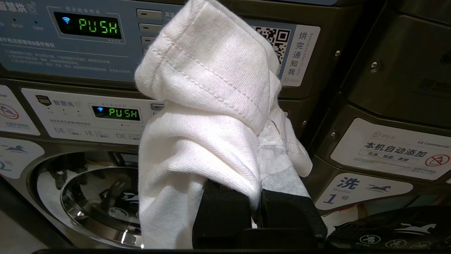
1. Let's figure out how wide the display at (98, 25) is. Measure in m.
0.024
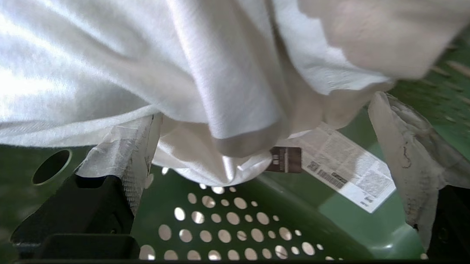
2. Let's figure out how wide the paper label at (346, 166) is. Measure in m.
0.067
